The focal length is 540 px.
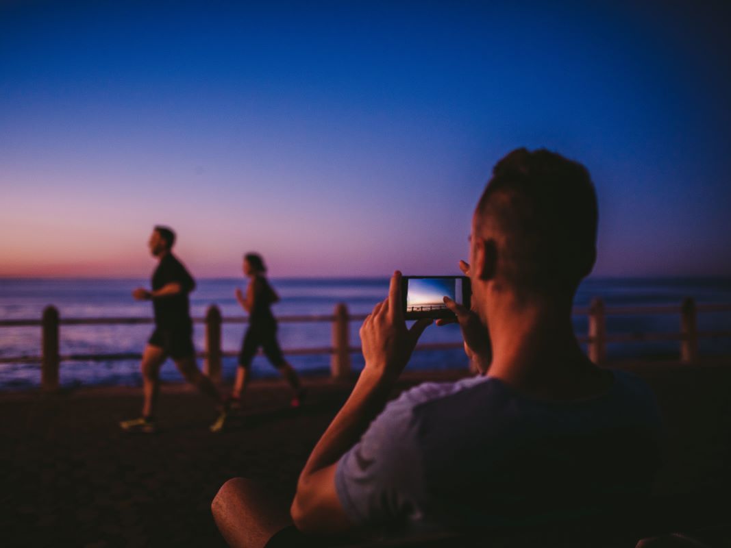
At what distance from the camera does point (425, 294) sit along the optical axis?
1.53 m

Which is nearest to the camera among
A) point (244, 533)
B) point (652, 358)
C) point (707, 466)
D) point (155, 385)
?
point (244, 533)

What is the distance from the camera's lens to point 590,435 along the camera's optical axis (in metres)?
1.07

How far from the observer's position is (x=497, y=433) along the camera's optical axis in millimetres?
974

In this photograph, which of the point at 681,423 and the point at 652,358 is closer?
the point at 681,423

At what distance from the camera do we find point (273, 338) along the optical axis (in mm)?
7625

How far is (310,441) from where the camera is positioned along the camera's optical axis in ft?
20.4

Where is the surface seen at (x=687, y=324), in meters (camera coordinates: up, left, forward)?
(-1.13, -7.19, 12.15)

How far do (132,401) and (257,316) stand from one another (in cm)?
269

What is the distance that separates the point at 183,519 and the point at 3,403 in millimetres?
5835

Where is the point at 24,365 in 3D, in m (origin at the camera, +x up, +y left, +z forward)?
(-2.76, 10.29, 16.03)

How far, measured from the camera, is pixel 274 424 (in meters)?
7.00

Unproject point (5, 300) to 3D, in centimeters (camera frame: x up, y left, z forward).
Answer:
(-318, 4331, 6396)

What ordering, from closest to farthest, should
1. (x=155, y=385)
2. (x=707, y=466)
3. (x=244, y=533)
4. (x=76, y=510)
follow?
(x=244, y=533) < (x=76, y=510) < (x=707, y=466) < (x=155, y=385)

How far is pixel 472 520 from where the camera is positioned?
101 centimetres

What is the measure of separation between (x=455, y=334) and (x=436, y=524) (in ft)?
106

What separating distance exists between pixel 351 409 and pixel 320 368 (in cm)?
1657

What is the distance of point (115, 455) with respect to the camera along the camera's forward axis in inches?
219

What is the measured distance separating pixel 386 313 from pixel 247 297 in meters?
6.51

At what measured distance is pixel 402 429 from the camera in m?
0.97

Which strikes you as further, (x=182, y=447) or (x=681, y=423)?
(x=681, y=423)

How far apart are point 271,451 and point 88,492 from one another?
1.84 metres

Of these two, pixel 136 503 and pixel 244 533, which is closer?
pixel 244 533
